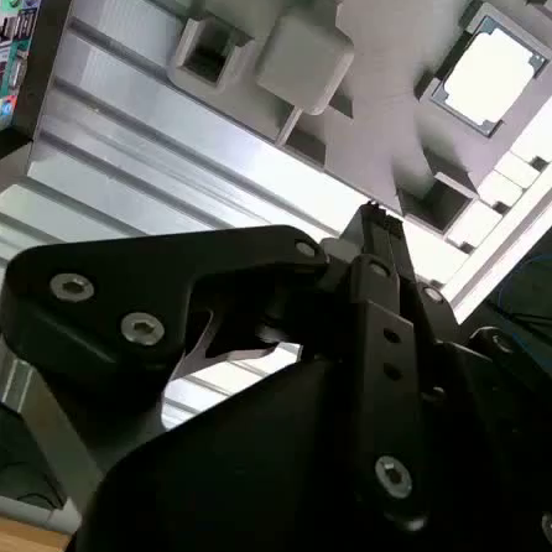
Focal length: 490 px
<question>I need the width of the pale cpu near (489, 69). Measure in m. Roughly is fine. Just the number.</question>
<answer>0.04</answer>
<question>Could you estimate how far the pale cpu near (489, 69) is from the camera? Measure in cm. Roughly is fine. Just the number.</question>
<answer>29</answer>
